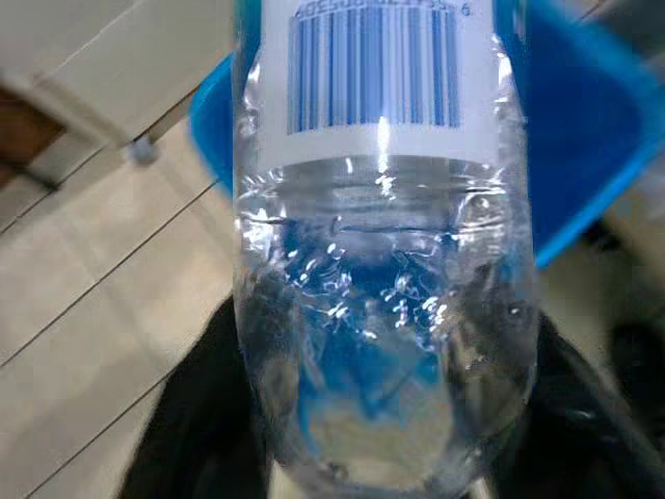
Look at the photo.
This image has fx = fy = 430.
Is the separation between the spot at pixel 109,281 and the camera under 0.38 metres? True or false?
False
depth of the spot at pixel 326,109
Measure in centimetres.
6.2 centimetres
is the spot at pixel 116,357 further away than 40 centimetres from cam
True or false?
True
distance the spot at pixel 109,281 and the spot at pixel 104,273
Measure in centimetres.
1.6 centimetres
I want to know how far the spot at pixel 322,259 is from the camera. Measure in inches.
2.5 inches
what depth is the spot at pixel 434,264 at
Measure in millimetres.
63 millimetres
